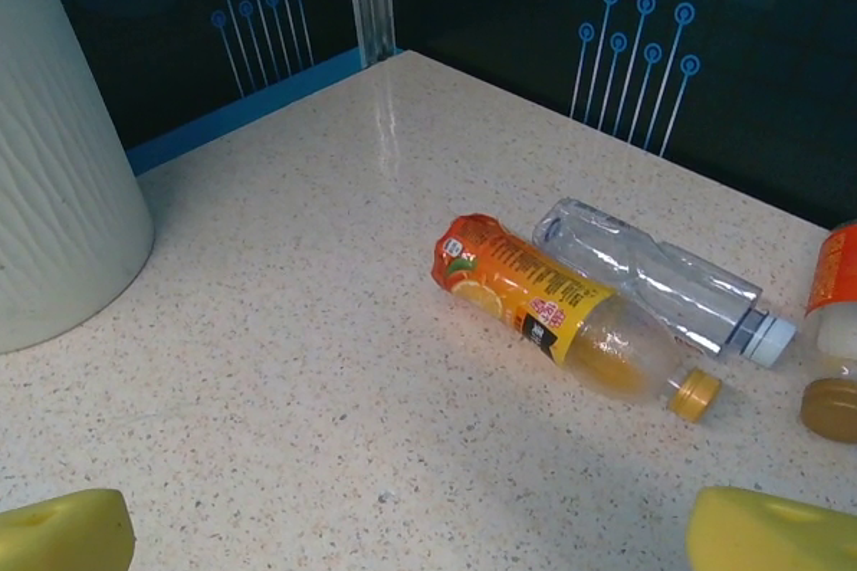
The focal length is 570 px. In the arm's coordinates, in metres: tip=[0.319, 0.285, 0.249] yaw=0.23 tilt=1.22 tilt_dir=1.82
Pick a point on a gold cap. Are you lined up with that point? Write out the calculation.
Gold cap: pixel (830, 399)
Where the gripper would land, going straight down: below the image
Error right in the image ~ 0.233 m
Error up in the image ~ 0.143 m
Image right, in the arm's axes = (cos(yaw), sin(yaw)) = (cos(0.23), sin(0.23)) = (0.974, 0.228)
Image up, in the arm's axes = (-sin(yaw), cos(yaw)) = (-0.228, 0.974)
Move = error right * image right + error up * image up = 0.233 * (0.974, 0.228) + 0.143 * (-0.228, 0.974) = (0.194, 0.192) m
Goal = tip + move = (0.319, 0.285) + (0.194, 0.192) = (0.513, 0.477) m
Length of the move = sqrt(0.194**2 + 0.192**2) = 0.273 m
Lined up (within 0.02 m)? 0.273 >= 0.02, so no
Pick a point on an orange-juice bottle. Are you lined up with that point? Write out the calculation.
Orange-juice bottle: pixel (590, 330)
Where the gripper would land, going straight down: below the image
Error right in the image ~ 0.104 m
Error up in the image ~ 0.189 m
Image right, in the arm's axes = (cos(yaw), sin(yaw)) = (cos(0.23), sin(0.23)) = (0.974, 0.228)
Image up, in the arm's axes = (-sin(yaw), cos(yaw)) = (-0.228, 0.974)
Move = error right * image right + error up * image up = 0.104 * (0.974, 0.228) + 0.189 * (-0.228, 0.974) = (0.058, 0.208) m
Goal = tip + move = (0.319, 0.285) + (0.058, 0.208) = (0.377, 0.493) m
Length of the move = sqrt(0.058**2 + 0.208**2) = 0.216 m
Lined up (within 0.02 m)? 0.216 >= 0.02, so no
